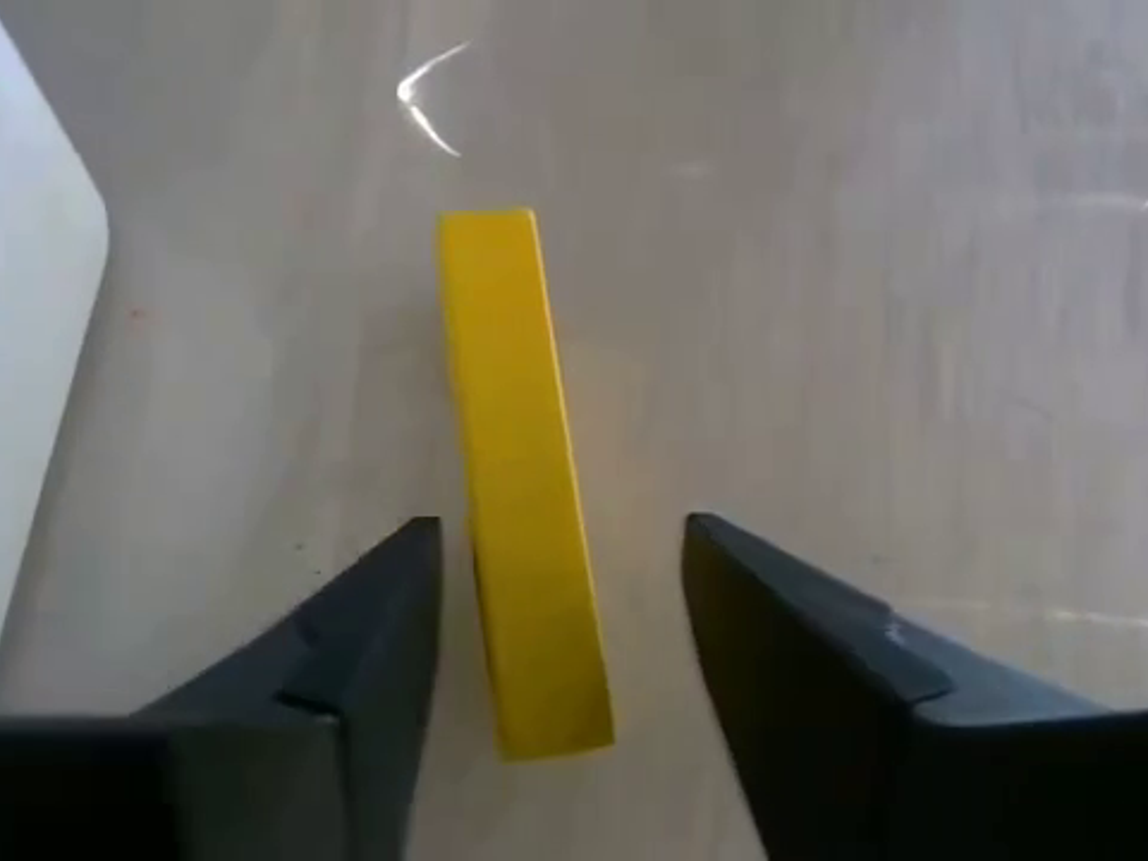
Need to know how long the yellow block is before moving on.
A. 3 centimetres
B. 7 centimetres
Answer: B
How much distance separates the camera from the yellow block?
A. 27 centimetres
B. 16 centimetres
C. 10 centimetres
D. 6 centimetres
Answer: C
